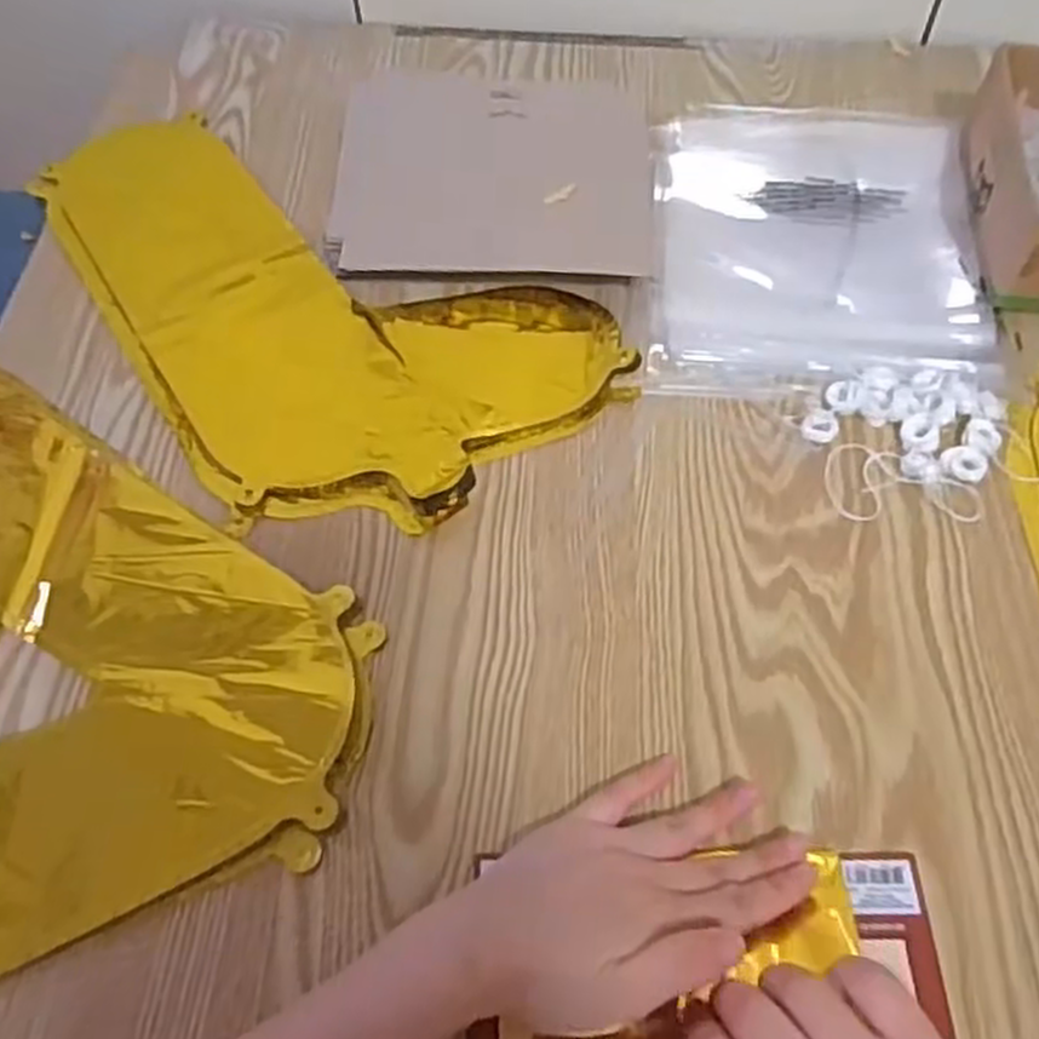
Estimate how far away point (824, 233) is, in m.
0.62
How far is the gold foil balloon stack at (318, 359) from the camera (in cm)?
60.9
